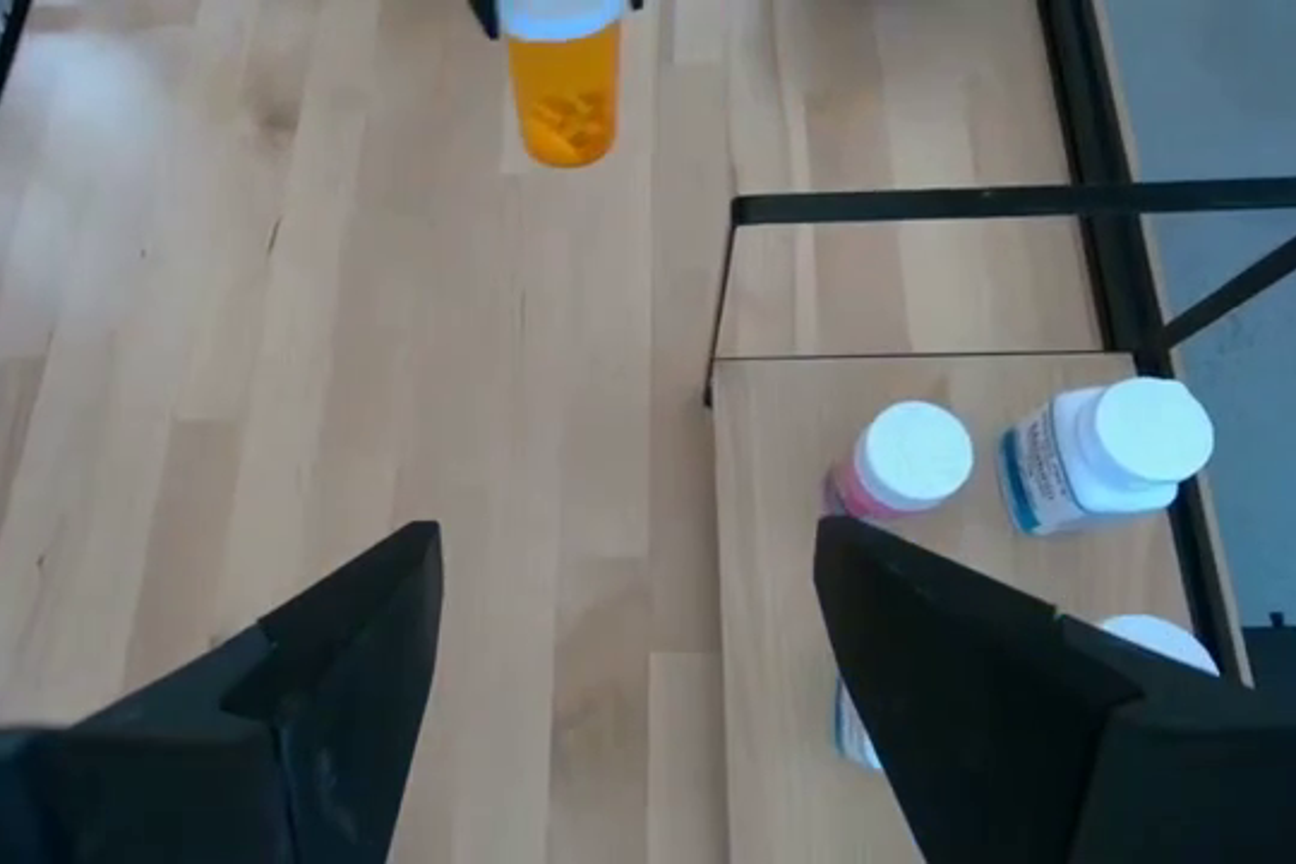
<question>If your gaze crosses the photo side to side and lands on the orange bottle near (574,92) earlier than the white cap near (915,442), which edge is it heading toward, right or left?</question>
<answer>right</answer>
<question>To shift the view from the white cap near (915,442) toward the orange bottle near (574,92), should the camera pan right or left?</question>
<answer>left</answer>
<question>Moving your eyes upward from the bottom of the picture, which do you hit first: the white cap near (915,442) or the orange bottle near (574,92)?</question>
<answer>the white cap</answer>
